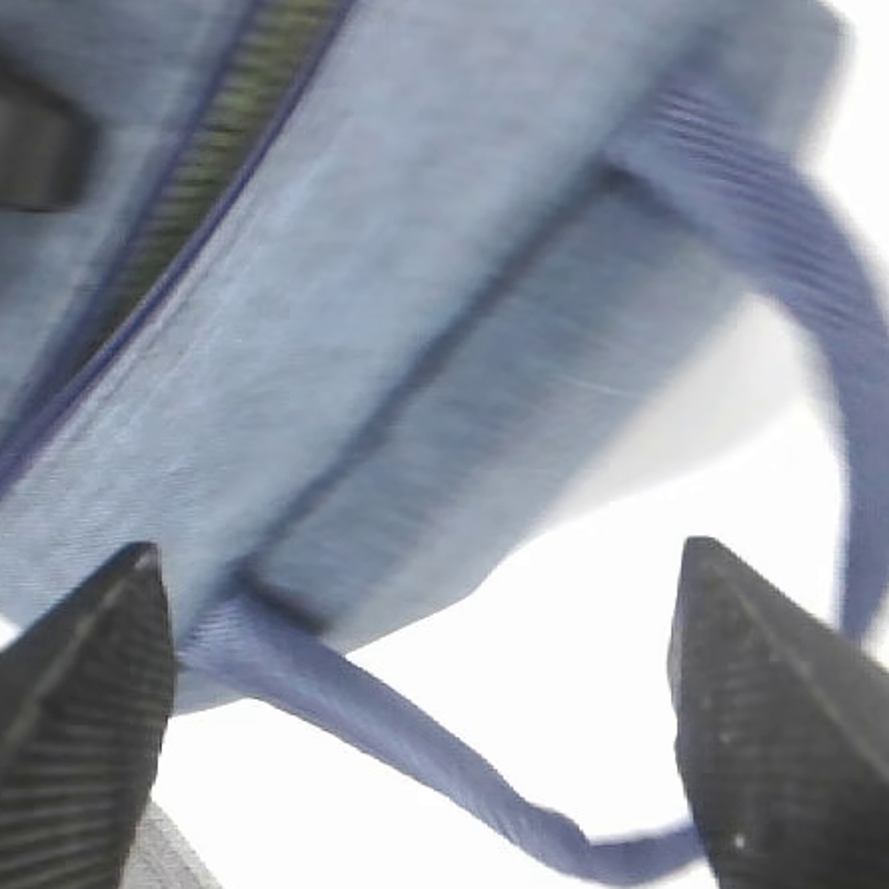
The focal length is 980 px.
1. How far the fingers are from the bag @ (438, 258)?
About 5.8 centimeters
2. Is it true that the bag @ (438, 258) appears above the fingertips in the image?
Yes
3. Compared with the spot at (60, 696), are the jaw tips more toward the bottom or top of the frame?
Top
